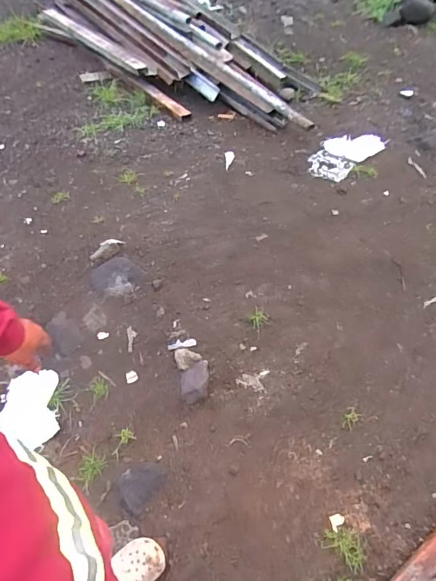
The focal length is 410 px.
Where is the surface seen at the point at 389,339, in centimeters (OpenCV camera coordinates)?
(59.8, 17.3, 144.0)

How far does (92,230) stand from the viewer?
5.901 ft

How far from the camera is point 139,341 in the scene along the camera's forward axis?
1.495m

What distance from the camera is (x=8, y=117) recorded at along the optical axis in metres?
2.372

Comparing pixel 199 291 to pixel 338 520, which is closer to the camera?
pixel 338 520

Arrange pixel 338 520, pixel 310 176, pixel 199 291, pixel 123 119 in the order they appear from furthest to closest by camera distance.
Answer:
pixel 123 119, pixel 310 176, pixel 199 291, pixel 338 520

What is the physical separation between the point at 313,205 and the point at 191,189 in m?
0.564

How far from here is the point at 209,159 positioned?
208.2cm

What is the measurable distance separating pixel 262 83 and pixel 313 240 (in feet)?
3.814

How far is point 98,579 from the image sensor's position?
0.306 metres

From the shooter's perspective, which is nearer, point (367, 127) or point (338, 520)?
point (338, 520)

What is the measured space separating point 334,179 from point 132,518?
61.81 inches

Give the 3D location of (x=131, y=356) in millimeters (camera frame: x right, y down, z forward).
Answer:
(-309, 235, 1472)

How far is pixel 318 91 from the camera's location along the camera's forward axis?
236.3 cm

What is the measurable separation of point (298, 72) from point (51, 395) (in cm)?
220.3

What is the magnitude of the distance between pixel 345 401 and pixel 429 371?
0.311 metres

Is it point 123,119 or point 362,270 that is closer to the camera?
point 362,270

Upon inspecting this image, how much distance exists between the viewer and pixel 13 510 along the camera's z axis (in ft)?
0.890

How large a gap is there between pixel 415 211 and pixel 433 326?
1.780 ft

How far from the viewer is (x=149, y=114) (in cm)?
236.2

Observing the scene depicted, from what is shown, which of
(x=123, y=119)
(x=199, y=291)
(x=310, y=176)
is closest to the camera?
(x=199, y=291)

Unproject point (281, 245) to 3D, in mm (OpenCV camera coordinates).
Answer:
(256, -179, 1657)

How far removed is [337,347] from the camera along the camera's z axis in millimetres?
1419
